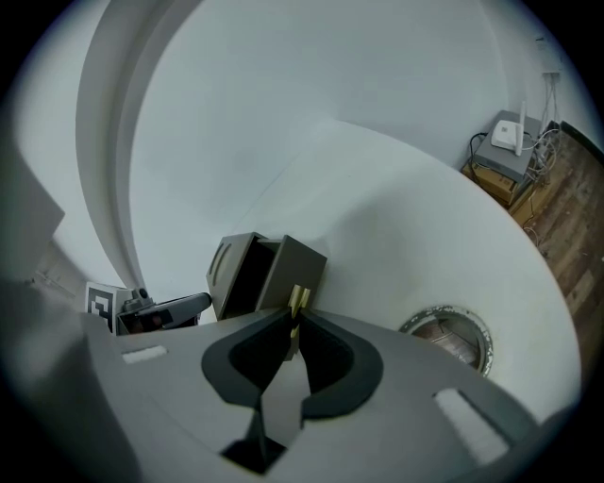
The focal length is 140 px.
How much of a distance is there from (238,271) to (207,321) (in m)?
0.48

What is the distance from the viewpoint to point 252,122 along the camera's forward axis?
0.34 metres

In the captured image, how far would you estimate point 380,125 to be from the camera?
35.3 cm

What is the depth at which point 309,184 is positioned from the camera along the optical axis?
28.3cm

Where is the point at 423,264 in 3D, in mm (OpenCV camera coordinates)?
(98, 21, 93)

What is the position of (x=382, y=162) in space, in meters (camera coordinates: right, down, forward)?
(0.109, -0.102, 0.162)

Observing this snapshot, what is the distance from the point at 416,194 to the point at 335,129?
1.079 ft

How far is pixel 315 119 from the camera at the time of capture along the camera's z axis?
0.35 meters

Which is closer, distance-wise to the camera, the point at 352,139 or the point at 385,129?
the point at 352,139

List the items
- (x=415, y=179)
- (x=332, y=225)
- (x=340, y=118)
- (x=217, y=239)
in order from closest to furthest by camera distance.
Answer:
(x=415, y=179)
(x=332, y=225)
(x=340, y=118)
(x=217, y=239)

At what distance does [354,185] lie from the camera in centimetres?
18.7

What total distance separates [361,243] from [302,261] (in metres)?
0.07

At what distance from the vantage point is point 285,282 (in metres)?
0.11

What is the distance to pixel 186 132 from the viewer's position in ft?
1.03

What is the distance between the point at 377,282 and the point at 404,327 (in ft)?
0.14

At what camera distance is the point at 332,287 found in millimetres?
148

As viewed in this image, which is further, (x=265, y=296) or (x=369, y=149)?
(x=369, y=149)

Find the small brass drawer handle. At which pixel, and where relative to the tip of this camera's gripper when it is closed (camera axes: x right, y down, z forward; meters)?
(297, 297), offset (0.004, -0.007, 0.001)
